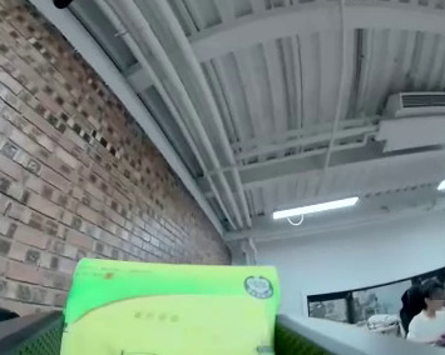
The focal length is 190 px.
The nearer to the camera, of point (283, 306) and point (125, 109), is point (125, 109).
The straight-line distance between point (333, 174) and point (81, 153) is 9.8 feet.
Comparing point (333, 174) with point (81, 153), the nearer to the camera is point (81, 153).
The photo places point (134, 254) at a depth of 2.9 feet.
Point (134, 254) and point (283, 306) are 10.6 feet apart.
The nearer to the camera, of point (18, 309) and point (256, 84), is point (18, 309).
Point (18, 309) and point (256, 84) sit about 7.3 feet from each other.
